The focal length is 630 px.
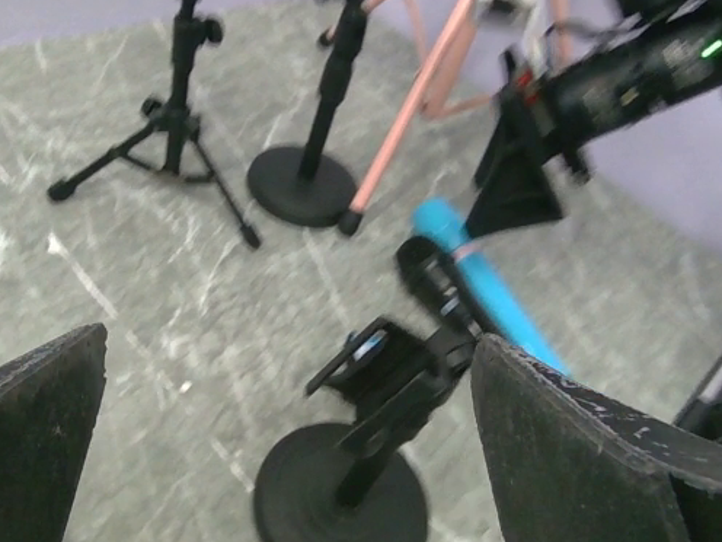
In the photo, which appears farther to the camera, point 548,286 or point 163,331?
point 548,286

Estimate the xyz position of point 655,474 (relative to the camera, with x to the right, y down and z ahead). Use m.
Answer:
(0.033, 0.023, 0.073)

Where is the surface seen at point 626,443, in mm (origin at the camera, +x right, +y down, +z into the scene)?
(35, 23, 85)

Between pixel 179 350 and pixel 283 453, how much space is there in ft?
0.36

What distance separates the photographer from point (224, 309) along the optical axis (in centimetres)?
48.9

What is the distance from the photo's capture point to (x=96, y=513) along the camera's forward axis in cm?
36.0

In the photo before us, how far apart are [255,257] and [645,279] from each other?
0.41 m

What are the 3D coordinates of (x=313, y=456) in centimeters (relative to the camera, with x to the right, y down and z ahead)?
(-3.2, 12.2, 41.2)

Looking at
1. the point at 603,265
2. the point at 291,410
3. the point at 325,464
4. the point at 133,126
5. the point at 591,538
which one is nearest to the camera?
the point at 591,538

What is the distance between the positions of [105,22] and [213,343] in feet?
1.51

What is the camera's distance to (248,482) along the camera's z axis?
402 mm

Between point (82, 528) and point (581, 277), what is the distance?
0.50 meters

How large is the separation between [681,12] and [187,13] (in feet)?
1.11

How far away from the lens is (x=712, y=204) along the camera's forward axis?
2.511ft

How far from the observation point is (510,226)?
0.49 m

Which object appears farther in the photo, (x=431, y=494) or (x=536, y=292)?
(x=536, y=292)

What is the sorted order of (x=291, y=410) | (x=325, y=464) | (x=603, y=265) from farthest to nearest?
1. (x=603, y=265)
2. (x=291, y=410)
3. (x=325, y=464)

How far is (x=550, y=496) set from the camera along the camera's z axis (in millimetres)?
101

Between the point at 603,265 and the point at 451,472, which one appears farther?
the point at 603,265

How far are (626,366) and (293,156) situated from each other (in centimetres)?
36.5

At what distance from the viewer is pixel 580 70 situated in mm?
451

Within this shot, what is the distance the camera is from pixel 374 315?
1.742 ft

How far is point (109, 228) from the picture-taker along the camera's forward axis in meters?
0.51
